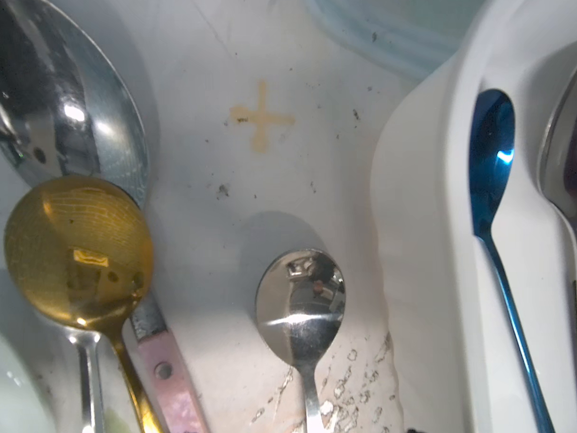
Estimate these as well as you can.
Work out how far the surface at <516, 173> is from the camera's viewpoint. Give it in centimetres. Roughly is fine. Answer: 14 cm
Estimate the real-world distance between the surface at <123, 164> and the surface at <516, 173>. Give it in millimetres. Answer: 162 mm
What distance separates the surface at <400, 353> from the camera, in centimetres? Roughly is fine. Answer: 13 cm
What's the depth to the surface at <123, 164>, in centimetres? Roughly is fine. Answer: 10 cm
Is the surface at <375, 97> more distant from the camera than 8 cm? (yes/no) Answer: yes
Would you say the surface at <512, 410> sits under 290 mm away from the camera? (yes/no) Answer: yes
